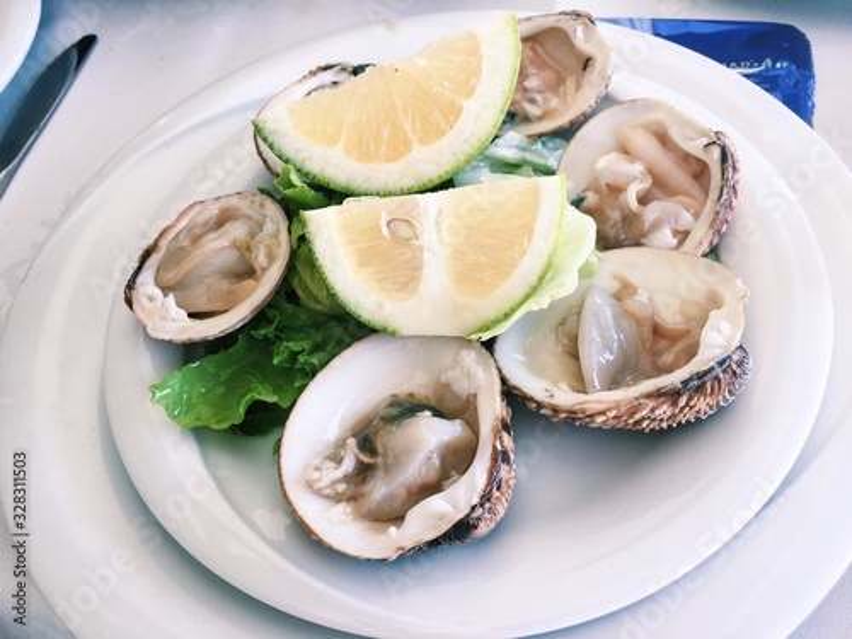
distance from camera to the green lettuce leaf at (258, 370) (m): 0.374
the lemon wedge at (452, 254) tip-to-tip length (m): 0.070
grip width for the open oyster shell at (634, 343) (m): 0.063
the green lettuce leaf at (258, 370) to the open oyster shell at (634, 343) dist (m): 0.099
